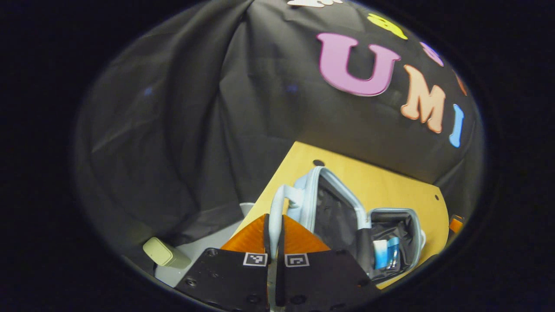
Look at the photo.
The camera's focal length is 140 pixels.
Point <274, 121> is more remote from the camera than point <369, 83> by 11 inches.
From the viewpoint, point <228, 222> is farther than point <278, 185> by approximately 16 inches.
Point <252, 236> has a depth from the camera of 4 inches.
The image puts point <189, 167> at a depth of 22 inches.
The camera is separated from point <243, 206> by 40 inches.
